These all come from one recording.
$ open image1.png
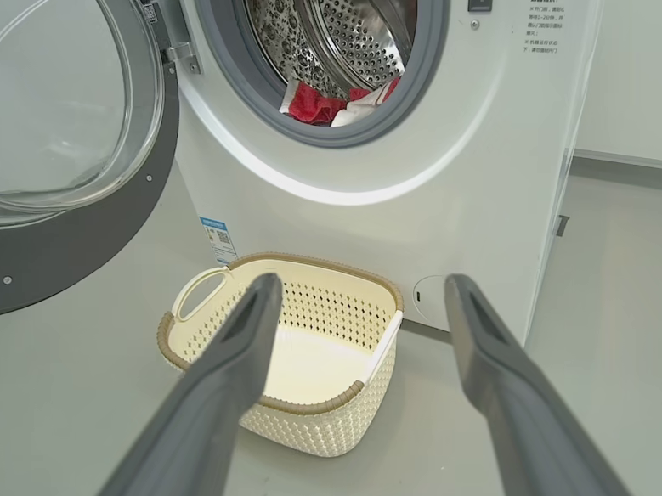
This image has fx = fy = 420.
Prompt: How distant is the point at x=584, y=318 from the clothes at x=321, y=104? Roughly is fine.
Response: 52 centimetres or so.

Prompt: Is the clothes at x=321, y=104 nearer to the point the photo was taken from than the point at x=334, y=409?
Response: No.

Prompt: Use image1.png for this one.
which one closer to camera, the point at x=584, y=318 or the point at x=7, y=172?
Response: I'd say the point at x=7, y=172.

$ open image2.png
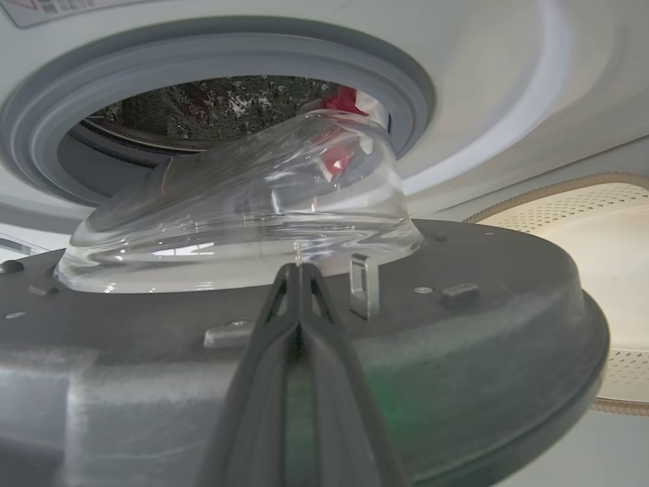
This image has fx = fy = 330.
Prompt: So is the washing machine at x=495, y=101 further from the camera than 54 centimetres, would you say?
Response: No.

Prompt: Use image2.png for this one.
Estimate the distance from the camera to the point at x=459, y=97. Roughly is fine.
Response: Maybe 24 centimetres.

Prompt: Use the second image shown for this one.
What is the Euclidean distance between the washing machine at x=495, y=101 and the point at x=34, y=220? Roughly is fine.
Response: About 41 centimetres apart.

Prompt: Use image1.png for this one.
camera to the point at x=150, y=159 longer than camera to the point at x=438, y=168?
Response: Yes.

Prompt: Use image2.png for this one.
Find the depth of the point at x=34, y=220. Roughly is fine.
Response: Roughly 30 centimetres from the viewpoint.

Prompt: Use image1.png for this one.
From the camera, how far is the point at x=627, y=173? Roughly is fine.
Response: It's about 102 centimetres away.

